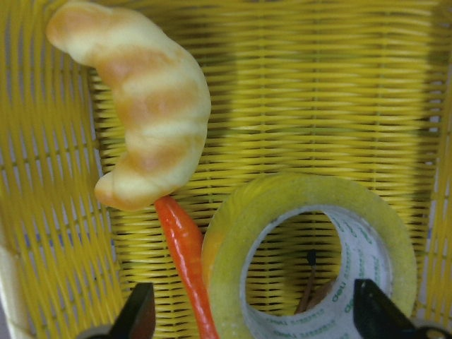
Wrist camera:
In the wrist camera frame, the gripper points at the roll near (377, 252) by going up.
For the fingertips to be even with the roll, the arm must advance 19 mm.
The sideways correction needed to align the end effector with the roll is 69 mm right.
